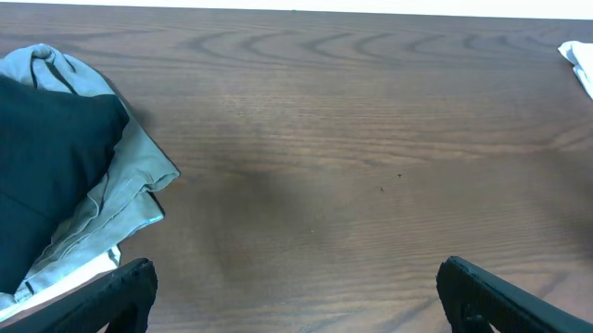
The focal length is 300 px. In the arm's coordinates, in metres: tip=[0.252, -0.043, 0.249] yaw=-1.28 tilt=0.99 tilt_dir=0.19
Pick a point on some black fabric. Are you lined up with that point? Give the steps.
Black fabric: at (60, 128)
Going straight down, the gripper lands at: (258, 318)
Error right in the image ≈ -0.192 m
Error up in the image ≈ 0.141 m
Image right, in the arm's axes = (cos(yaw), sin(yaw)) = (cos(-1.28), sin(-1.28)) = (0.287, -0.958)
Image up, in the arm's axes = (-sin(yaw), cos(yaw)) = (0.958, 0.287)
Move = error right · image right + error up · image up = -0.192 · (0.287, -0.958) + 0.141 · (0.958, 0.287) = (0.080, 0.224) m
New position = tip + move = (0.252, -0.043) + (0.080, 0.224) = (0.332, 0.181) m
Length of the move = √(0.080² + 0.224²) = 0.238 m
Lined up (within 0.02 m)? 0.238 ≥ 0.02, so no
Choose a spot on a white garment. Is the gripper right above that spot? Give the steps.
White garment: at (118, 208)
Going straight down, the gripper lands at: (258, 318)
Error right in the image ≈ -0.161 m
Error up in the image ≈ 0.103 m
Image right, in the arm's axes = (cos(yaw), sin(yaw)) = (cos(-1.28), sin(-1.28)) = (0.287, -0.958)
Image up, in the arm's axes = (-sin(yaw), cos(yaw)) = (0.958, 0.287)
Move = error right · image right + error up · image up = -0.161 · (0.287, -0.958) + 0.103 · (0.958, 0.287) = (0.052, 0.184) m
New position = tip + move = (0.252, -0.043) + (0.052, 0.184) = (0.304, 0.141) m
Length of the move = √(0.052² + 0.184²) = 0.191 m
Lined up (within 0.02 m)? 0.191 ≥ 0.02, so no
